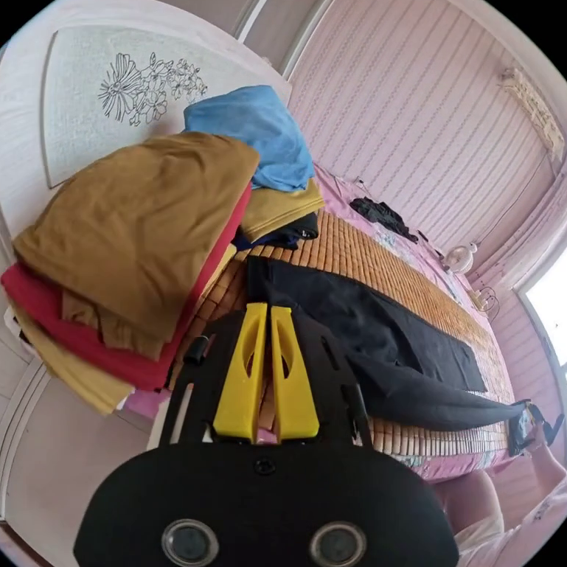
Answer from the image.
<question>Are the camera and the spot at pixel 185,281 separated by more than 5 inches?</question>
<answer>Yes</answer>
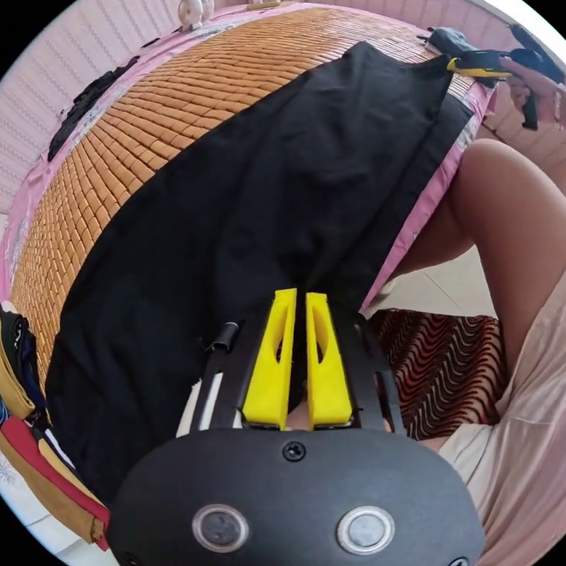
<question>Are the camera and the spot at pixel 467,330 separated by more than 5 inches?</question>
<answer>Yes</answer>
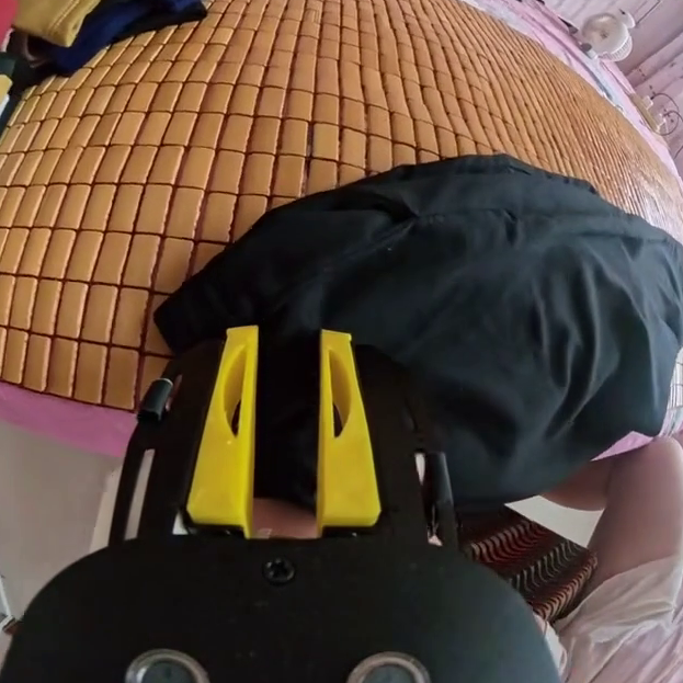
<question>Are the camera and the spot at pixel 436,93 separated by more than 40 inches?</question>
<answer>No</answer>
